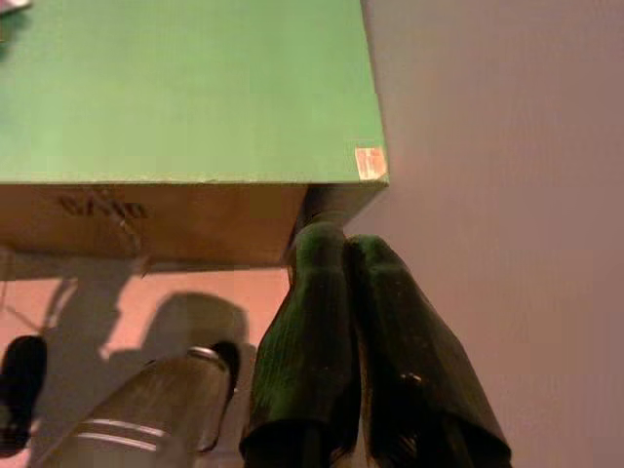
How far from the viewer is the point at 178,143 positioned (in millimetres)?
296

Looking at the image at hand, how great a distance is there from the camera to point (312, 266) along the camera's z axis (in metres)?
0.074

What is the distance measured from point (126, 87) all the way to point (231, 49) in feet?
0.301

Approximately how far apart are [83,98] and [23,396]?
1.777 ft

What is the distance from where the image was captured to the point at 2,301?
2.078 feet

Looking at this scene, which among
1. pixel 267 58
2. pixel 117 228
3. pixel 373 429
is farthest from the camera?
pixel 117 228

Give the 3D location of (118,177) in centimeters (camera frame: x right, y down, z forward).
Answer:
(-13.9, -3.7, 28.4)

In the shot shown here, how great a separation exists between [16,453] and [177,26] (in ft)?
2.128

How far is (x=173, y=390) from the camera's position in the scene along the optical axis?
266 millimetres

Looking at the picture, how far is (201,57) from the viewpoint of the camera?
0.325 metres

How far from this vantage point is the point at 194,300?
67.8 centimetres

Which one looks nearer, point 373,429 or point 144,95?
point 373,429

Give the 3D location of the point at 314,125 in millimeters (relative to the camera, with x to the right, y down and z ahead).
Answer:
(3, -85, 323)

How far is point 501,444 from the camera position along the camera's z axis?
58mm

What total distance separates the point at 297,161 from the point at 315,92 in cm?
7.0

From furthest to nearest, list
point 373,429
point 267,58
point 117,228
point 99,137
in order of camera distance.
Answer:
point 117,228, point 267,58, point 99,137, point 373,429

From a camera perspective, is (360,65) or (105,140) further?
(360,65)

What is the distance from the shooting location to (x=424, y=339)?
2.42 inches

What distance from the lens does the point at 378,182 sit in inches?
12.50

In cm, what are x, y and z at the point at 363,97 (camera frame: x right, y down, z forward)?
(4.5, -11.4, 34.1)

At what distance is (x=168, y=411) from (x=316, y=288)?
22.1 cm

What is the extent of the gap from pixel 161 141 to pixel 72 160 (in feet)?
0.205

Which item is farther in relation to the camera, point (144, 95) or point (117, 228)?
point (117, 228)
